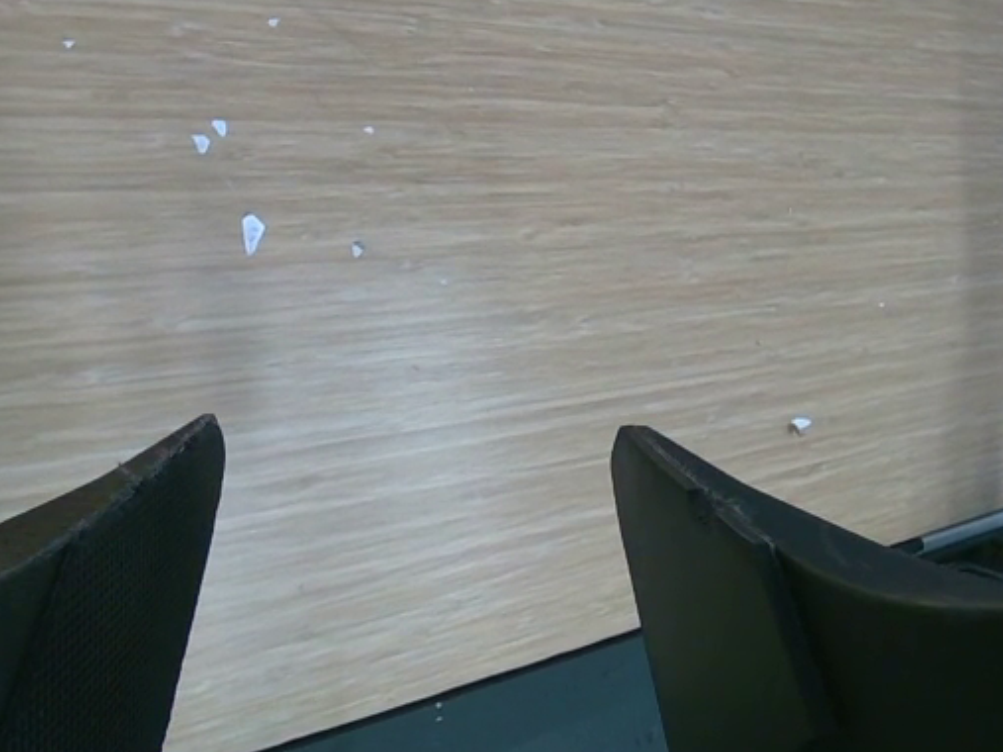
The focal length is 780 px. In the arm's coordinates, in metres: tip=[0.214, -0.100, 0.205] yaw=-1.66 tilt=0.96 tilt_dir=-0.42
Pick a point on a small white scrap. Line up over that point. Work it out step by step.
Small white scrap: pixel (252, 226)
Spot straight below the gripper: (232, 388)
Gap right in the picture ≈ 0.007 m
Gap up in the picture ≈ 0.068 m
Picture right, in the arm's axes = (cos(yaw), sin(yaw)) = (cos(-1.66), sin(-1.66)) = (-0.089, -0.996)
Picture up, in the arm's axes = (-sin(yaw), cos(yaw)) = (0.996, -0.089)
Move = gap right × picture right + gap up × picture up = 0.007 × (-0.089, -0.996) + 0.068 × (0.996, -0.089) = (0.067, -0.013) m
New position = tip + move = (0.214, -0.100) + (0.067, -0.013) = (0.281, -0.113) m
Distance to move = √(0.067² + (-0.013)²) = 0.068 m
Lined up already (within 0.02 m)? 0.068 ≥ 0.02, so no
